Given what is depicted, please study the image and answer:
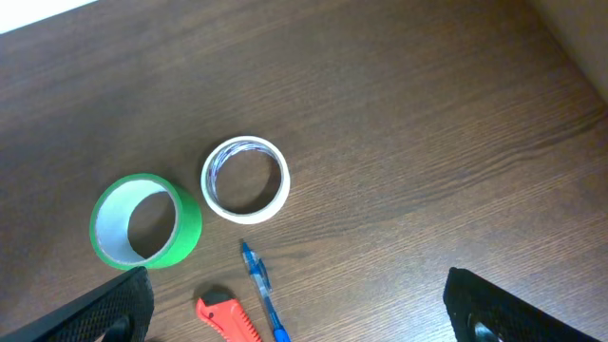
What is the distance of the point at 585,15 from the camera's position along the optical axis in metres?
0.340

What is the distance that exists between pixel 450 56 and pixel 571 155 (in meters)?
0.168

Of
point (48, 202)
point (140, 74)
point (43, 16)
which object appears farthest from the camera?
point (43, 16)

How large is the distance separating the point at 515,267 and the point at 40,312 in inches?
18.87

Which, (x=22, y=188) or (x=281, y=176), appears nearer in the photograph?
(x=281, y=176)

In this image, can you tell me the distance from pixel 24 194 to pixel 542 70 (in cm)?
61.6

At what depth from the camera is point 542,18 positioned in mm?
375

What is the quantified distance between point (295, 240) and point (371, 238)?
0.255ft

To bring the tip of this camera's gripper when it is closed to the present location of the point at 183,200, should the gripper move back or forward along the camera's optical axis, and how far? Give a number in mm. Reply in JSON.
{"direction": "forward", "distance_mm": 201}

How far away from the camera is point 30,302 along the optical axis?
31.5 cm

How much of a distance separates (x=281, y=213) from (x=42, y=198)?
27.4 cm

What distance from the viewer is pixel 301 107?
1.181 feet

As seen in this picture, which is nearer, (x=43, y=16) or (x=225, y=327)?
(x=225, y=327)

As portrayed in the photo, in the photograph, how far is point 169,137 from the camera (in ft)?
1.175

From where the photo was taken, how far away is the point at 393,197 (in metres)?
0.325

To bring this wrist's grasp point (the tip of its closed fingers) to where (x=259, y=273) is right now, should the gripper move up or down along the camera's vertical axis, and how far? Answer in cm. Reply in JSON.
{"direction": "down", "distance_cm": 6.7}

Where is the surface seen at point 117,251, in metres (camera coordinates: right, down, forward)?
(-0.176, 0.078, 0.292)

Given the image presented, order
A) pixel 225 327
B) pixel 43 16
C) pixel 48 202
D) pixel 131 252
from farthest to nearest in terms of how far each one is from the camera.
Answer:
pixel 43 16, pixel 48 202, pixel 131 252, pixel 225 327

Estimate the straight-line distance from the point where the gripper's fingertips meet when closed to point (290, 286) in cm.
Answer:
22.7

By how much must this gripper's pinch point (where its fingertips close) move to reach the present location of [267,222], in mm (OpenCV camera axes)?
(-35, 21, 230)

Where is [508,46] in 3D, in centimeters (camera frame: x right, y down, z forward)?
(25.0, -14.9, 36.8)

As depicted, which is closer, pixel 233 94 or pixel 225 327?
pixel 225 327

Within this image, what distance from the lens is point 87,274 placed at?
0.320 meters

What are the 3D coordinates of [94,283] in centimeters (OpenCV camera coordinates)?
(-21.5, 11.8, 31.7)

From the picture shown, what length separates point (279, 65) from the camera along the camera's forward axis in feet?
1.239

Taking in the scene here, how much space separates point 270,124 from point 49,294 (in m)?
0.291

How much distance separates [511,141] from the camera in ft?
1.099
